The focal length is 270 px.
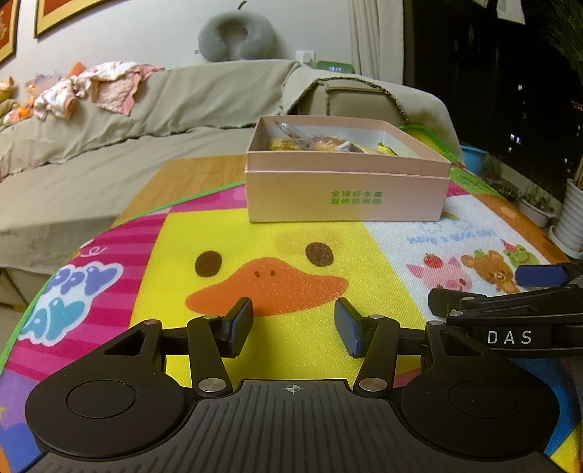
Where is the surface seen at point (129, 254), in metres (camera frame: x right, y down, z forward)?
(-0.139, 0.012, 0.203)

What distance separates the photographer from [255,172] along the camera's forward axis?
0.725 ft

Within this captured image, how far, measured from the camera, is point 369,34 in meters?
0.694

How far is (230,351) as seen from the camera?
0.100m

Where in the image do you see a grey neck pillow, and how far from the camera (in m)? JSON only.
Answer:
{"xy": [237, 35], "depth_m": 0.909}

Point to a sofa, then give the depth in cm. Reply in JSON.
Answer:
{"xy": [127, 120], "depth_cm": 88.3}

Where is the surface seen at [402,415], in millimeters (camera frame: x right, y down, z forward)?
(24, 39, 48)

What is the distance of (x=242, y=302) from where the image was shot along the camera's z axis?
13.6cm

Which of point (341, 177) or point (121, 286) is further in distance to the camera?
point (341, 177)

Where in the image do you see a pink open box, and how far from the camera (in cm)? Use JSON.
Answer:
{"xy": [346, 192], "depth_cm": 23.5}

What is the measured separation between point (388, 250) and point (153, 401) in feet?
0.675

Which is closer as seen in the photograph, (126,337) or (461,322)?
(126,337)

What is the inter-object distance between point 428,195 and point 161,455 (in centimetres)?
27.2

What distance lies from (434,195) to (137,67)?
1.124 meters

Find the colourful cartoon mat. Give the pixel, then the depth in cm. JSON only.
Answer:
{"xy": [291, 254], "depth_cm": 21.5}

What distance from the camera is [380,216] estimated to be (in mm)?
251

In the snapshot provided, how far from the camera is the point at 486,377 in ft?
0.173

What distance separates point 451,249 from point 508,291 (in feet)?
0.225

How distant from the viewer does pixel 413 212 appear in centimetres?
25.1

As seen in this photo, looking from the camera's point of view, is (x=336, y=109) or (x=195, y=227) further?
(x=336, y=109)

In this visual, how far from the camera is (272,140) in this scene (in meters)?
0.338
